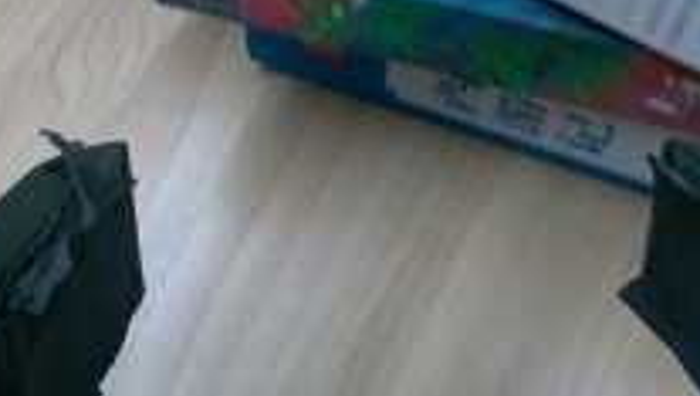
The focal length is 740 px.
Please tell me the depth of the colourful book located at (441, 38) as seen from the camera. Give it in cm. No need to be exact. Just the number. 12
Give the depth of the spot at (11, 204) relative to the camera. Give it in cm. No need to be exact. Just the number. 8
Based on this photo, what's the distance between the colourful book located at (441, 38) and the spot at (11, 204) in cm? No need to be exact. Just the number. 7
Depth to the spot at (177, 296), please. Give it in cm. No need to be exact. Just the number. 15
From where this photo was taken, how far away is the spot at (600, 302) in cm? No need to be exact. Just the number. 14
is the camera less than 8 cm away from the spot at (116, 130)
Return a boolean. False
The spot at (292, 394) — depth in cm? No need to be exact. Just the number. 14
